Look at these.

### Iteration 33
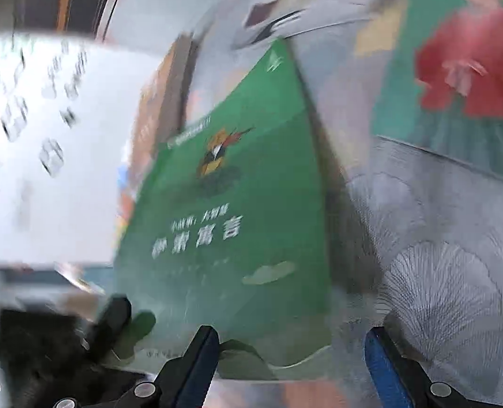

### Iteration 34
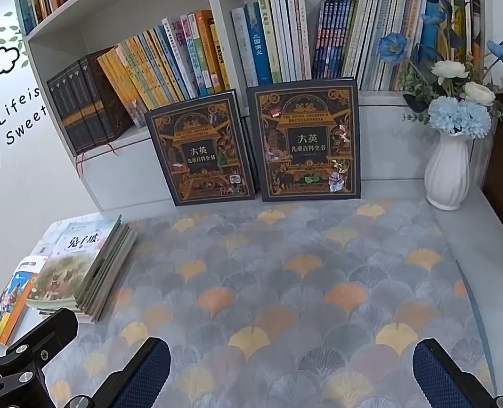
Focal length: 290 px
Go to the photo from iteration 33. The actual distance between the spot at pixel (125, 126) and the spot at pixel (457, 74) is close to 181.2 centimeters.
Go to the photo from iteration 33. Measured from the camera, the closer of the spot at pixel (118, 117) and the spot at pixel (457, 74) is the spot at pixel (457, 74).
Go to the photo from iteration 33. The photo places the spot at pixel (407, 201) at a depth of 8.7 centimeters.
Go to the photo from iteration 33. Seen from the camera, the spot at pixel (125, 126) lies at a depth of 162.0 centimeters.
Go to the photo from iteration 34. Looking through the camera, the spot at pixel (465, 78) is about 35.0 centimeters away.
